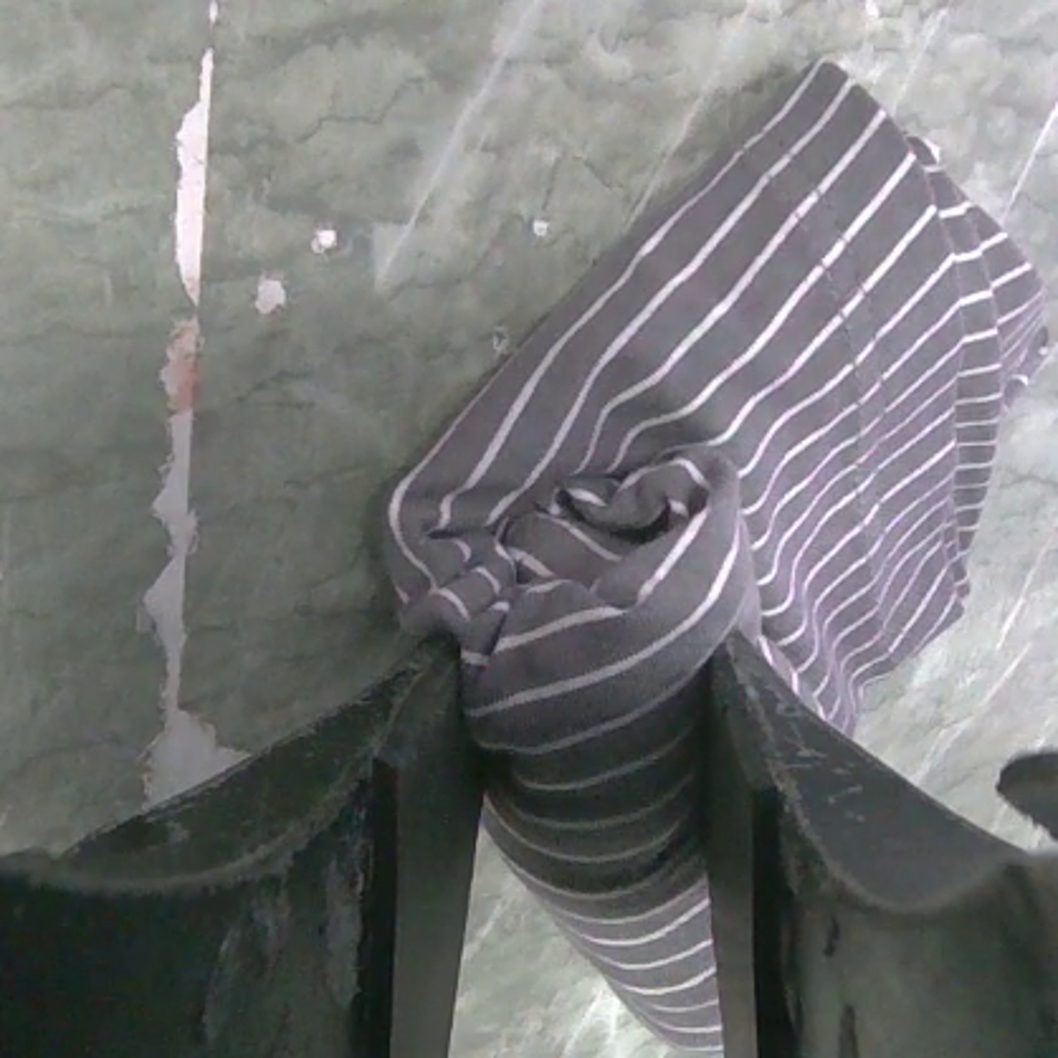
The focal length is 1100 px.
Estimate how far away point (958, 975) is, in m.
0.042
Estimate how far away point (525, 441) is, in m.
0.138
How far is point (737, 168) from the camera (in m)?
0.150
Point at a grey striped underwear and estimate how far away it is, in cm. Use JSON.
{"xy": [707, 474], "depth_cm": 13.3}
